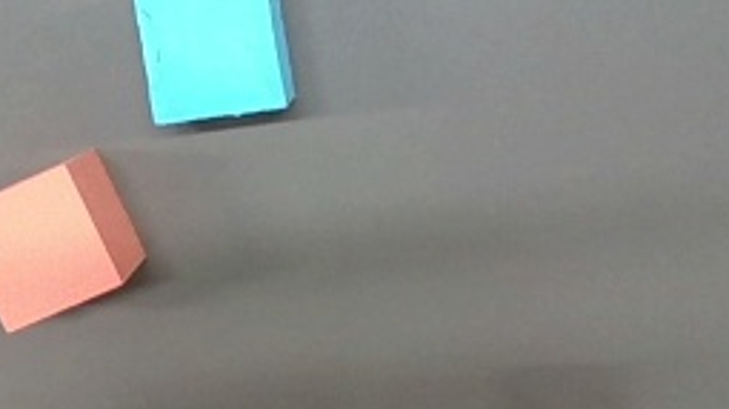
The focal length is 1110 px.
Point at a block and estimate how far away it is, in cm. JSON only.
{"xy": [50, 241], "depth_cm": 49.0}
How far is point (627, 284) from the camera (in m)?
0.548
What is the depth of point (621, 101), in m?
0.529
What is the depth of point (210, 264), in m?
0.553
